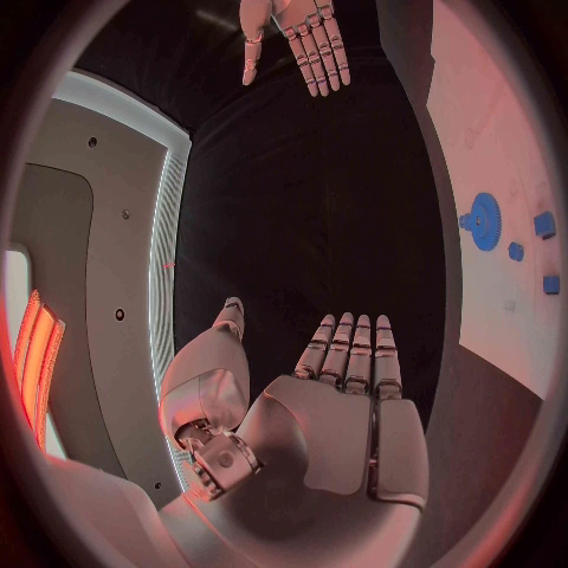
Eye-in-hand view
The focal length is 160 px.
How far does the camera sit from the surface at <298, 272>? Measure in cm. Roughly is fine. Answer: Around 72 cm.
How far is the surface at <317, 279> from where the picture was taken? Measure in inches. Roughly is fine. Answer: It's roughly 27 in from the lens.
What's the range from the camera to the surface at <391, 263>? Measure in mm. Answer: Roughly 548 mm.
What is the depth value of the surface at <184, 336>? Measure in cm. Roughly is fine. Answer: Approximately 114 cm.
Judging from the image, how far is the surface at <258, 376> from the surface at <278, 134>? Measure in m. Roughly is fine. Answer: It comes to 1.11 m.
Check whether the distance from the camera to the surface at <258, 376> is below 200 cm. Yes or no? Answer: yes
